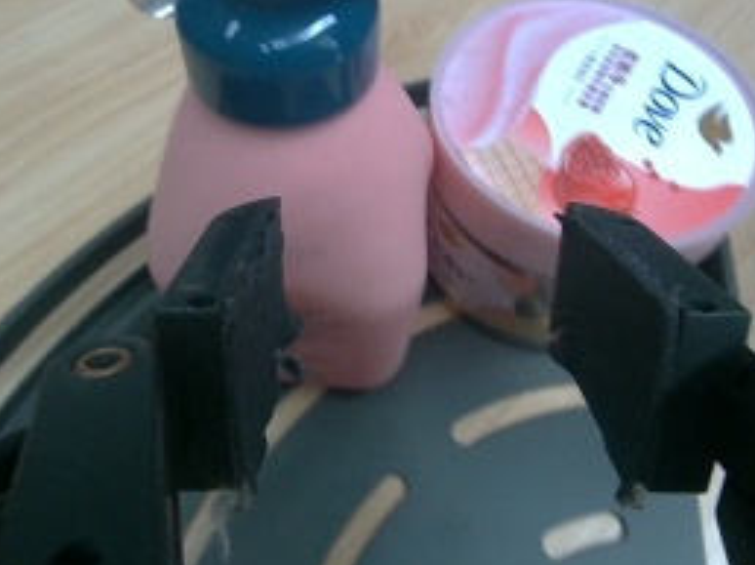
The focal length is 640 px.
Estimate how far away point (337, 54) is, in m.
0.115
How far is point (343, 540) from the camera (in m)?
0.184
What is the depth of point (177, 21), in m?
0.116
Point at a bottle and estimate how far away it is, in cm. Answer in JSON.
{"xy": [299, 130], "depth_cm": 12.6}
